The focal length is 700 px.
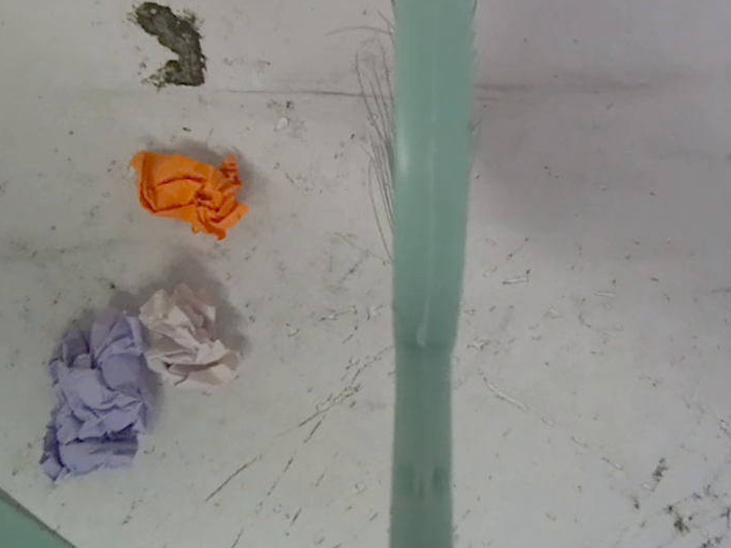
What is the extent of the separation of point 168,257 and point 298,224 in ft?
0.149

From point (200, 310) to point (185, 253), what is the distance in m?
0.019

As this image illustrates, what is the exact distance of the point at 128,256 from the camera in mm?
246

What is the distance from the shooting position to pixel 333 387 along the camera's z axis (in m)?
0.257

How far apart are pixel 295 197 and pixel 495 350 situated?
0.302 ft

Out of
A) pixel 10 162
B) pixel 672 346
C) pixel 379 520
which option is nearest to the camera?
pixel 10 162

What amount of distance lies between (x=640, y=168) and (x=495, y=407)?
0.353 ft

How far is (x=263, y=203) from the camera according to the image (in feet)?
0.831

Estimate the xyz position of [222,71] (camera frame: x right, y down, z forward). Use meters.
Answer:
(-0.051, -0.069, 0.251)

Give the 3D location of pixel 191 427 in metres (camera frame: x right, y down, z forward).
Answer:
(-0.058, 0.047, 0.250)

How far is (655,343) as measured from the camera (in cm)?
27.9

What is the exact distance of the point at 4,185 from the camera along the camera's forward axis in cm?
23.9

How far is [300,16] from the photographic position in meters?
0.255

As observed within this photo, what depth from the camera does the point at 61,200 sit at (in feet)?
0.794

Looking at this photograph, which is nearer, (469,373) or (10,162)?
(10,162)

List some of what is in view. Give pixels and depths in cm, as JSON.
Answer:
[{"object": "orange scrap", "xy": [188, 192], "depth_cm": 24.1}, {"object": "green brush", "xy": [430, 91], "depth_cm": 8.7}]

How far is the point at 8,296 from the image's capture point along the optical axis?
0.786ft

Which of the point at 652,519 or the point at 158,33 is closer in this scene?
the point at 158,33
